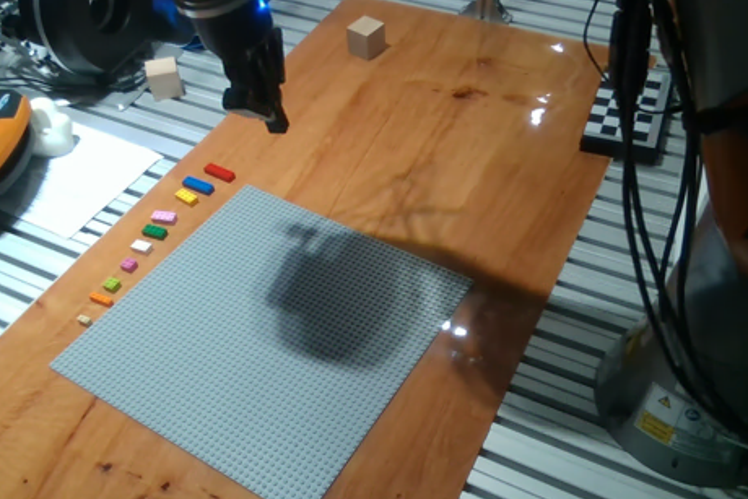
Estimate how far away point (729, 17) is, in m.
0.465
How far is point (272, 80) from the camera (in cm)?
79.7
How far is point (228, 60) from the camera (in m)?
0.728
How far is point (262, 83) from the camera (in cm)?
76.9
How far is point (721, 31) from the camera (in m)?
0.473
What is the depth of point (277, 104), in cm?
82.3
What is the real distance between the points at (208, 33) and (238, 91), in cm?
6.3
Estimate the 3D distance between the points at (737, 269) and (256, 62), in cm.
48.2
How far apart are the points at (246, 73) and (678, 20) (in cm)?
41.0
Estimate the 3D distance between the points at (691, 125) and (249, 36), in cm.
40.8
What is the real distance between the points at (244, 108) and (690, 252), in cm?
44.8
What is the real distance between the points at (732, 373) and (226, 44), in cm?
55.4
